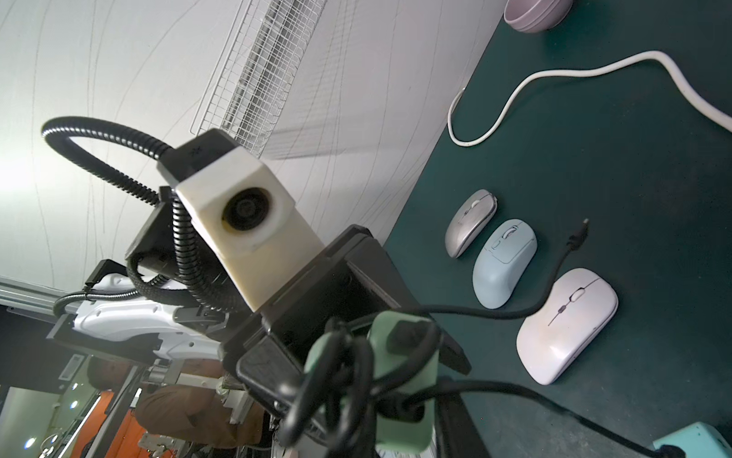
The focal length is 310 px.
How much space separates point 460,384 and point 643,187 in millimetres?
311

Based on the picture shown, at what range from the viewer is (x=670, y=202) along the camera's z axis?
0.243 m

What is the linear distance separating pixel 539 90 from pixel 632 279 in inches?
12.56

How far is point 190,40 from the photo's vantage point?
57.6 centimetres

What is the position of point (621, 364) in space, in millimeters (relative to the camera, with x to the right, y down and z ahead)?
(213, 106, 236)

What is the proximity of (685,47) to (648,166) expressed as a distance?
0.418ft

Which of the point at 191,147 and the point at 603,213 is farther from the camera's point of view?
the point at 603,213

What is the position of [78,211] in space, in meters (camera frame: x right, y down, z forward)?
(-0.548, -0.032, 0.662)

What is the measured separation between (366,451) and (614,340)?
0.282 meters

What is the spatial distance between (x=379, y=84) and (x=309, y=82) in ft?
0.483

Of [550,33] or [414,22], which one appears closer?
[550,33]

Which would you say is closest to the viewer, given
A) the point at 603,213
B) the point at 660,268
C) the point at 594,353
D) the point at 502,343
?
the point at 660,268

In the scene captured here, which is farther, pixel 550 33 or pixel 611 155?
pixel 550 33

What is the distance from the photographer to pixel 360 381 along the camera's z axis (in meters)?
0.076

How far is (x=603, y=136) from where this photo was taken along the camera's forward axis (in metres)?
0.324

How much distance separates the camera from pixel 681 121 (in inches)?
10.06

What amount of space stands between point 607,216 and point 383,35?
54.5 cm

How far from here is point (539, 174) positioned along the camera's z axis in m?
0.388

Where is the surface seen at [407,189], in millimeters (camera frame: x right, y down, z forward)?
(108, -93, 758)

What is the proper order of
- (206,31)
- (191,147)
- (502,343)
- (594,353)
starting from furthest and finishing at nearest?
(206,31)
(502,343)
(594,353)
(191,147)

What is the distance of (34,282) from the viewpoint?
70.2cm

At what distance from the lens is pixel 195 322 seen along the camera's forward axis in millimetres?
420

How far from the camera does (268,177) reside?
0.145 m
